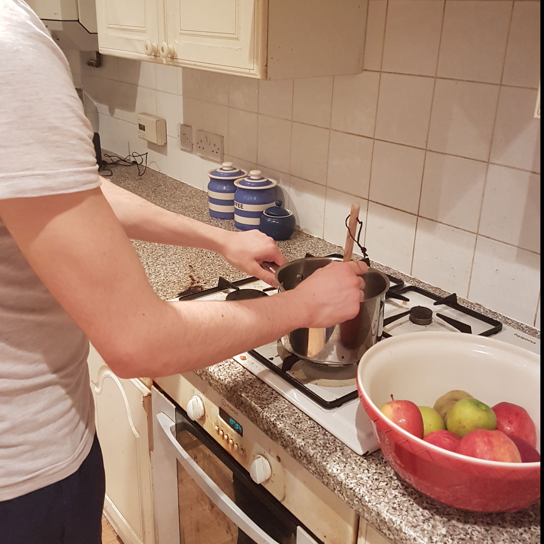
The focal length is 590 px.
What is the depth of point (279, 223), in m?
1.603
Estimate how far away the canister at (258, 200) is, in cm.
173.2
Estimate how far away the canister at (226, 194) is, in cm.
182.7
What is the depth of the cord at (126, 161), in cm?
231.9
